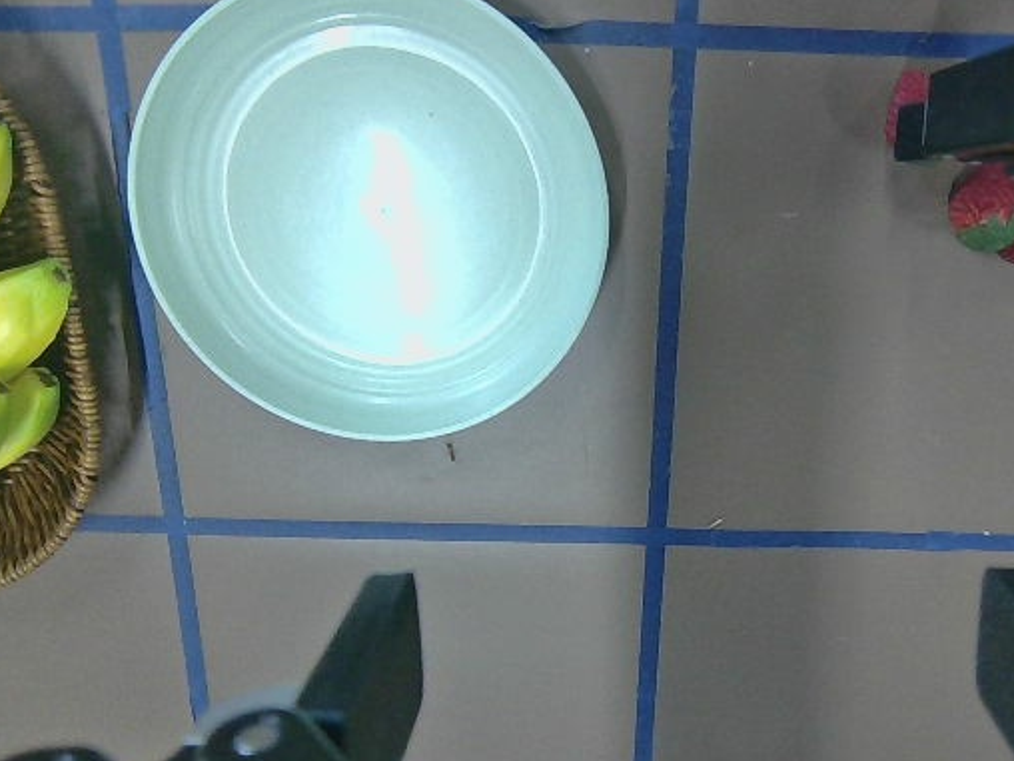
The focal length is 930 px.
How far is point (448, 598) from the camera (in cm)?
47.9
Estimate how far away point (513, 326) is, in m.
0.415
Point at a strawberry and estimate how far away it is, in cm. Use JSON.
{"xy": [985, 204], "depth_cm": 38.7}
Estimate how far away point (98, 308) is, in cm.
42.2
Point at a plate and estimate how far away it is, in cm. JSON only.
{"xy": [368, 204], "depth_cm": 40.1}
